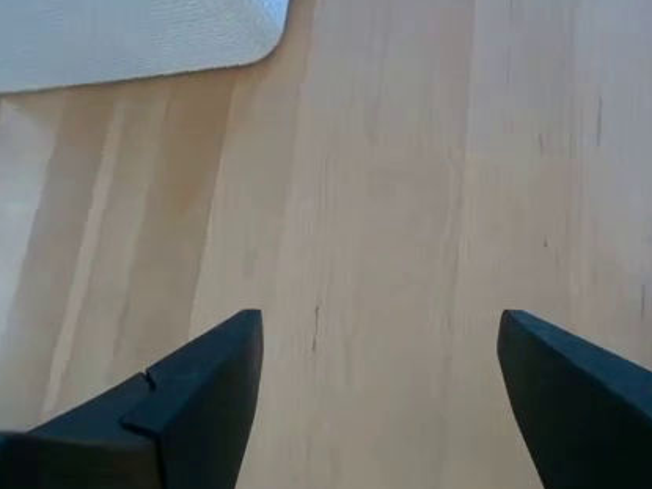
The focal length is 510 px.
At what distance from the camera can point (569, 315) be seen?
217mm

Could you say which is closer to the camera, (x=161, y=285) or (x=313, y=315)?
(x=313, y=315)

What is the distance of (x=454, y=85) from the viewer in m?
0.263

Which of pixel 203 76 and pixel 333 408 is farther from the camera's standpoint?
pixel 203 76

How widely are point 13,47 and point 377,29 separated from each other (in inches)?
8.87

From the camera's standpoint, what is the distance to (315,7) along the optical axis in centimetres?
30.7

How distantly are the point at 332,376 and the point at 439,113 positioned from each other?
0.466ft

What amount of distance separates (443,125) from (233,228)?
0.126 metres

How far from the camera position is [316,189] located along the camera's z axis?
0.274m

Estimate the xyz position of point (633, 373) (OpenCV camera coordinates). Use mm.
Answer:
(45, 19, 74)

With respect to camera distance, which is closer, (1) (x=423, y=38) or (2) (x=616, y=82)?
(2) (x=616, y=82)

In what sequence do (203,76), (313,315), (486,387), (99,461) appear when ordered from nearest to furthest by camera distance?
(99,461) → (486,387) → (313,315) → (203,76)

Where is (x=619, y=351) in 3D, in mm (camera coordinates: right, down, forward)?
(119, 43, 207)

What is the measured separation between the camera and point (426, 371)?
230 mm

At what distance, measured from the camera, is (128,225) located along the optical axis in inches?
12.27

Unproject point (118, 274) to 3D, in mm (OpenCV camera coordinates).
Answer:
(-125, 18, 304)

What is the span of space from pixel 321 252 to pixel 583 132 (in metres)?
0.136

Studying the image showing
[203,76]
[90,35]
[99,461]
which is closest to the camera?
[99,461]

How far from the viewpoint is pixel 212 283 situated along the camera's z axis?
11.01 inches

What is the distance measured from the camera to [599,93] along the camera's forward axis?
23.7cm

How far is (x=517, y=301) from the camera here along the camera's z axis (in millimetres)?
225

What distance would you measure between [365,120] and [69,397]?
232mm

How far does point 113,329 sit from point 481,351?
0.672 ft
